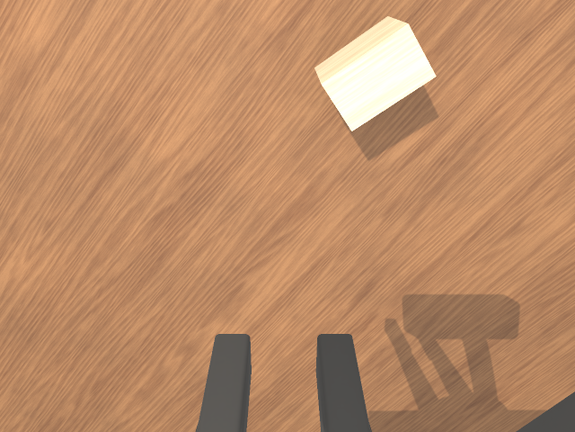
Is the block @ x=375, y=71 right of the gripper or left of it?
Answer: right
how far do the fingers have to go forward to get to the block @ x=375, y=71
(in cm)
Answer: 16.1
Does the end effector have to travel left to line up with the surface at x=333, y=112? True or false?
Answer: False.
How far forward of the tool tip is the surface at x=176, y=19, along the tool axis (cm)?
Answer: 20.3
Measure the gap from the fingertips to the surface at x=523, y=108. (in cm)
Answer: 24.9
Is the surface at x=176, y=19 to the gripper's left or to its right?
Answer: left
